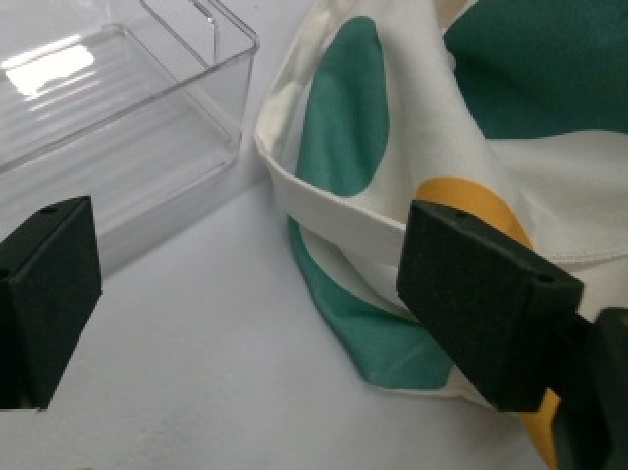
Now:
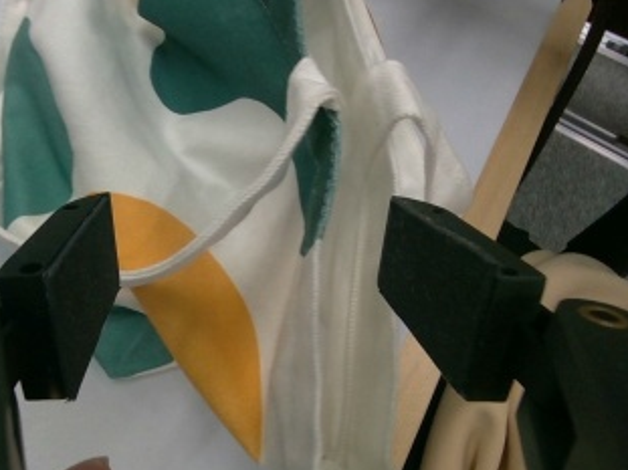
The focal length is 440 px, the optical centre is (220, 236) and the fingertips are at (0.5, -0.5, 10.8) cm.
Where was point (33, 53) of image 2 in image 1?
[375, 45]
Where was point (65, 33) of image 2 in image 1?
[422, 27]
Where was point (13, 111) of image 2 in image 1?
[321, 98]
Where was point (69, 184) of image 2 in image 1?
[369, 173]
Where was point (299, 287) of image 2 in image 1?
out of view
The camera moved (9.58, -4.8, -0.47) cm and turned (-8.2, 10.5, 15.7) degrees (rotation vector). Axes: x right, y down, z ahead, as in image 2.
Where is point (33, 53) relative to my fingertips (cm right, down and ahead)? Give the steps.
Match in image 1: (375, 45)
Lens distortion: small
Corrected for the turn = (375, 45) rotated by (8.2, -10.5, -15.7) degrees = (231, -52)
Shift in x = 231 - 33 = 198 px
Pixels from centre = 231 - 220 = 11 px
Depth = (focal length * move right - pixels from centre * move ahead) / shift = (440 * 9.58 - 11 * (-0.47)) / 198 = (4215.2 - (-5.17)) / 198 = 4220.37 / 198 = 21.3 cm
Right of the camera = (x - centre x) * depth / focal length = (33 - 220) * 21.3 / 440 = -9.1 cm
Down from the camera = (y - centre y) * depth / focal length = (53 - 236) * 21.3 / 440 = -8.9 cm
Offset = (right, down, depth) - fingertips = (-9.1, -8.9, 21.3) - (0.5, -0.5, 10.8) = (-9.6, -8.4, 10.5) cm
Would the fingertips close on that exact spot? no
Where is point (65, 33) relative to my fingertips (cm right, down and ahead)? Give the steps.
Match in image 1: (422, 27)
Lens distortion: small
Corrected for the turn = (422, 27) rotated by (8.2, -10.5, -15.7) degrees = (272, -81)
Shift in x = 272 - 65 = 207 px
Pixels from centre = 272 - 220 = 52 px
Depth = (focal length * move right - pixels from centre * move ahead) / shift = (440 * 9.58 - 52 * (-0.47)) / 207 = (4215.2 - (-24.44)) / 207 = 4239.64 / 207 = 20.5 cm
Right of the camera ≈ -7.3 cm
Down from the camera ≈ -9.6 cm
Offset = (right, down, depth) - fingertips = (-7.3, -9.6, 20.5) - (0.5, -0.5, 10.8) = (-7.8, -9.1, 9.7) cm
Would the fingertips close on that exact spot? no
